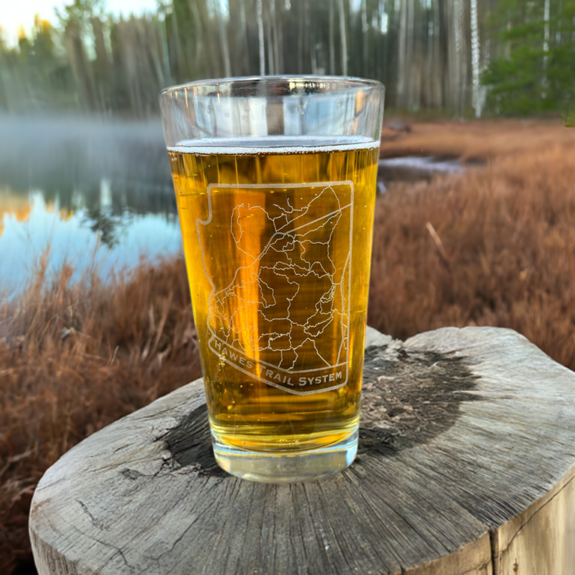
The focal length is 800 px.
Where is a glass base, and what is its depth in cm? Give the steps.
Position in the image: (287, 461)
Edges: (218, 464), (355, 457)
Size in pixels = sqrt((355 - 218)^2 + (464 - 457)^2) = 137 px
True size ≈ 5.8 cm
Depth = focal length * true size / size in pixels = 800 * 5.8 / 137 = 33.9 cm
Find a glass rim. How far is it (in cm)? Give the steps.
Position in the image: (278, 77)
Edges: (161, 90), (383, 85)
Size in pixels = sqrt((383 - 161)^2 + (90 - 85)^2) = 222 px
True size ≈ 8.5 cm
Depth = focal length * true size / size in pixels = 800 * 8.5 / 222 = 30.6 cm
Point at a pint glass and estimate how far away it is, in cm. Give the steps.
Position in the image: (278, 260)
Edges: (269, 76), (286, 479)
Size in pixels = sqrt((286 - 269)^2 + (479 - 76)^2) = 403 px
True size ≈ 15.9 cm
Depth = focal length * true size / size in pixels = 800 * 15.9 / 403 = 31.6 cm
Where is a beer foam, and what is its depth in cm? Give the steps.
Position in the image: (274, 144)
Edges: (169, 147), (378, 142)
Size in pixels = sqrt((378 - 169)^2 + (147 - 142)^2) = 209 px
True size ≈ 8.0 cm
Depth = focal length * true size / size in pixels = 800 * 8.0 / 209 = 30.6 cm
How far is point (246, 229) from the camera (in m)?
0.307
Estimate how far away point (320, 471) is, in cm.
34.4
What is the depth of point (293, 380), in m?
0.324
